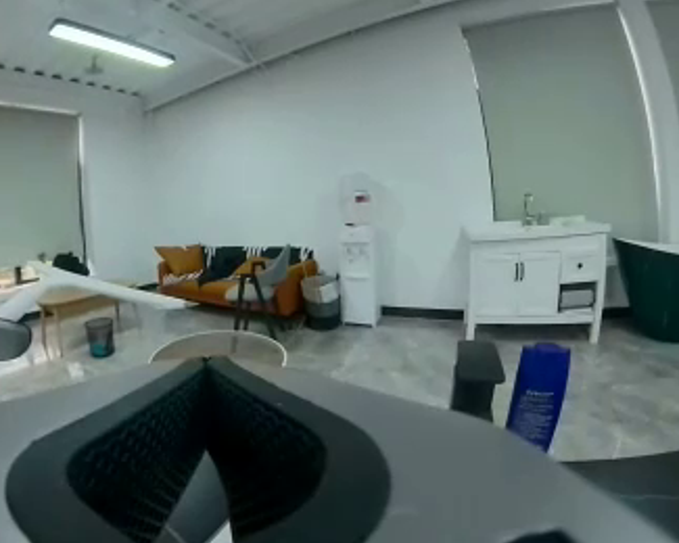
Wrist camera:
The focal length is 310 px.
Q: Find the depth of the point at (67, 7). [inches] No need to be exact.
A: 46 in.
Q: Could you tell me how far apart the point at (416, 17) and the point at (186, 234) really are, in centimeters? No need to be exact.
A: 342 cm.
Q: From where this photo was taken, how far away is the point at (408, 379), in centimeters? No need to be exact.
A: 203 cm.
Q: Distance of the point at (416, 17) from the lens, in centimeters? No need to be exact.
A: 237 cm.
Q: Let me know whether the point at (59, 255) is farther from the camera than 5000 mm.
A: No.
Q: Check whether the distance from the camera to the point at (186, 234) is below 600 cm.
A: Yes.
